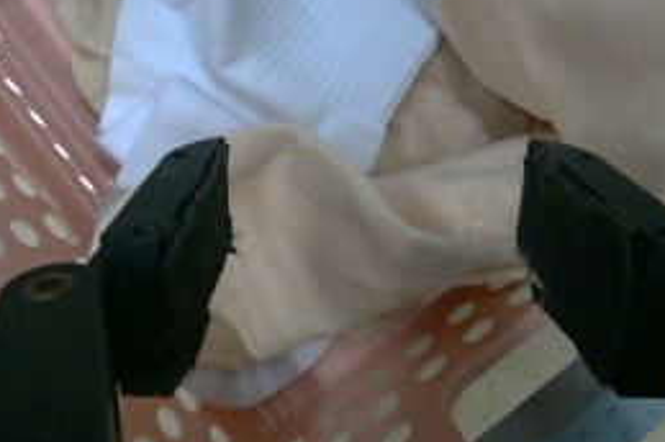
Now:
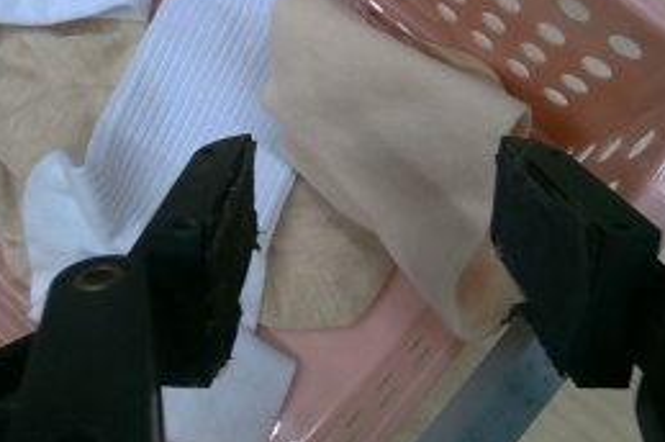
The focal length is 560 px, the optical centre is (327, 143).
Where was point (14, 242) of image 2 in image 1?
[94, 55]
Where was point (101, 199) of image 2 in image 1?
[228, 15]
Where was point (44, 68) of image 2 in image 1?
out of view
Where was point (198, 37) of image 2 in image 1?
out of view
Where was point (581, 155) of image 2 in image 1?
out of view
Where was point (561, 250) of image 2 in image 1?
on the gripper
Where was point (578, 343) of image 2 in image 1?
on the gripper
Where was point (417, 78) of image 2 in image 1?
out of view
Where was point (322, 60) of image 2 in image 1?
out of view
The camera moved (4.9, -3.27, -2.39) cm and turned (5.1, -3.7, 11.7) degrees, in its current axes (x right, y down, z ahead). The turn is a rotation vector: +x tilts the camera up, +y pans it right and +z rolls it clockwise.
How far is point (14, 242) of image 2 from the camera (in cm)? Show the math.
Same point in image 1: (94, 55)
Lens distortion: small
Without the rotation = (94, 55) rotated by (-5.1, 3.7, -11.7) degrees = (129, 150)
Parallax in x = 129 - 14 = 115 px
Pixels from centre = 129 - 327 = -198 px
Depth = (focal length × move right - pixels from centre × move ahead) / parallax = (560 × 4.9 - (-198) × (-2.39)) / 115 = (2744 - 473.22) / 115 = 2270.78 / 115 = 19.7 cm
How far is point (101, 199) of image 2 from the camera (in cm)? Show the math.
Same point in image 1: (228, 15)
Lens distortion: small
Without the rotation = (228, 15) rotated by (-5.1, 3.7, -11.7) degrees = (248, 86)
Parallax in x = 248 - 101 = 147 px
Pixels from centre = 248 - 327 = -79 px
Depth = (focal length × move right - pixels from centre × move ahead) / parallax = (560 × 4.9 - (-79) × (-2.39)) / 147 = (2744 - 188.81) / 147 = 2555.19 / 147 = 17.4 cm
